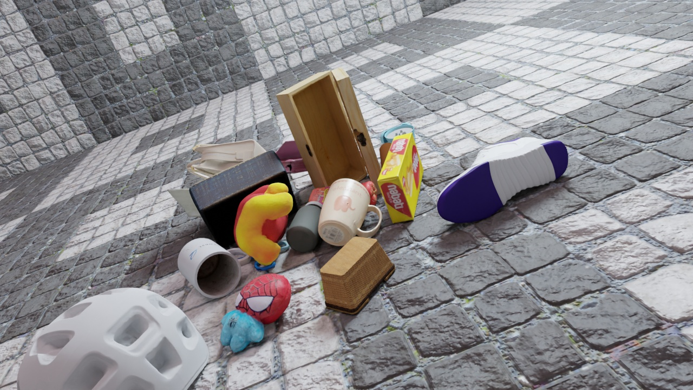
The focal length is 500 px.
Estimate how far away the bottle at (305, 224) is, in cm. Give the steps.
Edge pixels: (306, 203), (304, 253)
Actual size ≈ 9.3 cm
Size in pixels = sqrt((306 - 304)^2 + (253 - 203)^2) = 50 px
Depth = focal length * actual size / size in pixels = 500 * 9.3 / 50 = 93.0 cm
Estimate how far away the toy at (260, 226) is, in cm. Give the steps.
Edge pixels: (279, 182), (256, 267)
Actual size ≈ 15.7 cm
Size in pixels = sqrt((279 - 256)^2 + (267 - 182)^2) = 88 px
Depth = focal length * actual size / size in pixels = 500 * 15.7 / 88 = 89.2 cm
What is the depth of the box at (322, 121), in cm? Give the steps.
Edge pixels: (336, 68), (377, 187)
Actual size ≈ 26.0 cm
Size in pixels = sqrt((377 - 336)^2 + (187 - 68)^2) = 126 px
Depth = focal length * actual size / size in pixels = 500 * 26.0 / 126 = 103.2 cm
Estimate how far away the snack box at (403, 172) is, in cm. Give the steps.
Edge pixels: (410, 133), (393, 223)
Actual size ≈ 17.3 cm
Size in pixels = sqrt((410 - 393)^2 + (223 - 133)^2) = 92 px
Depth = focal length * actual size / size in pixels = 500 * 17.3 / 92 = 94.0 cm
